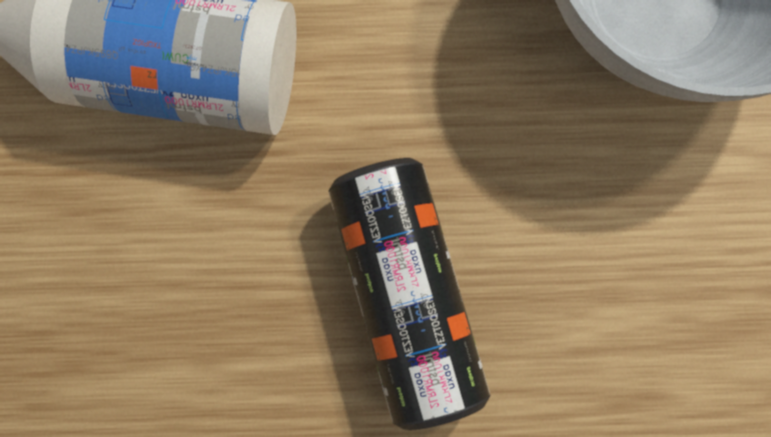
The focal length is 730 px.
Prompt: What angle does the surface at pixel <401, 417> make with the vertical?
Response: 36 degrees

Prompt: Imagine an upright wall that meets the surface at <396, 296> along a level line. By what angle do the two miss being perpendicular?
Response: 15 degrees

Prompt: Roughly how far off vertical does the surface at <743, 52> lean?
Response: 38 degrees

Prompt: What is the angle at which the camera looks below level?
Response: 84 degrees

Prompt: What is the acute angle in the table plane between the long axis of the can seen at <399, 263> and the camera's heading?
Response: 17 degrees

